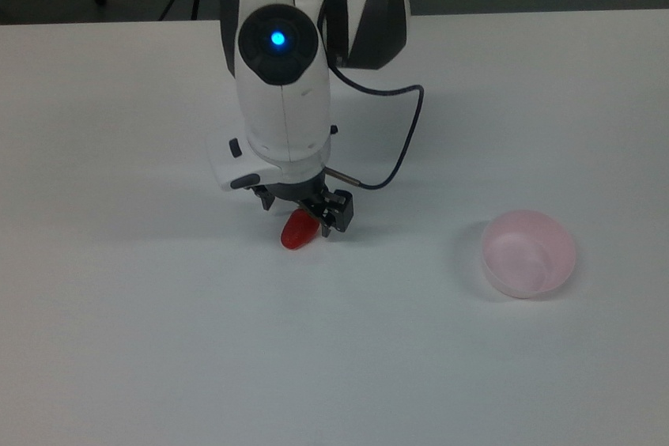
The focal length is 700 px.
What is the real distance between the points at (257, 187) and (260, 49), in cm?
30.1
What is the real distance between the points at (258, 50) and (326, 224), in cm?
30.7
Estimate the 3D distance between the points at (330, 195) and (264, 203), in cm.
12.3
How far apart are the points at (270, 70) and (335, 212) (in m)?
0.259
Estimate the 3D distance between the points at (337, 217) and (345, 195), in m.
0.030
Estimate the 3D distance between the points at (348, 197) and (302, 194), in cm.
6.3
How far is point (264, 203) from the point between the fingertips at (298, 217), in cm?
4.8
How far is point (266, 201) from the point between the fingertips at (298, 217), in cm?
4.8
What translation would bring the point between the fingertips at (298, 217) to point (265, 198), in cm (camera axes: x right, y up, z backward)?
-4.0, 2.2, 3.0
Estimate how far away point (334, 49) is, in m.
0.679
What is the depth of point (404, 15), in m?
0.675
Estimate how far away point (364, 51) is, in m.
0.683
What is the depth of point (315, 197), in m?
0.819
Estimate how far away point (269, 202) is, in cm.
91.6
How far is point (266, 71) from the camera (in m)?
0.595
